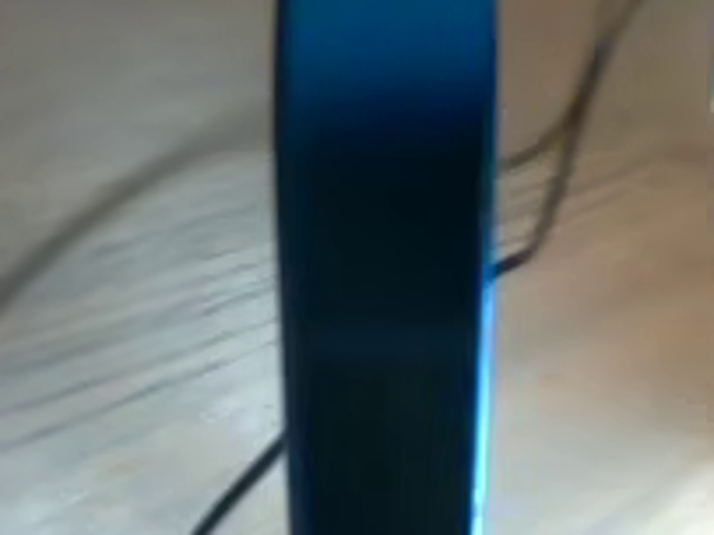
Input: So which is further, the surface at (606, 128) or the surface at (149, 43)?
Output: the surface at (606, 128)
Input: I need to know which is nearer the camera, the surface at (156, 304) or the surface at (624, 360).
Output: the surface at (156, 304)
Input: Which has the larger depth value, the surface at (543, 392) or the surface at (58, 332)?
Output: the surface at (543, 392)
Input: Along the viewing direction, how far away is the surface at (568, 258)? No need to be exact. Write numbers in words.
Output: forty-eight centimetres
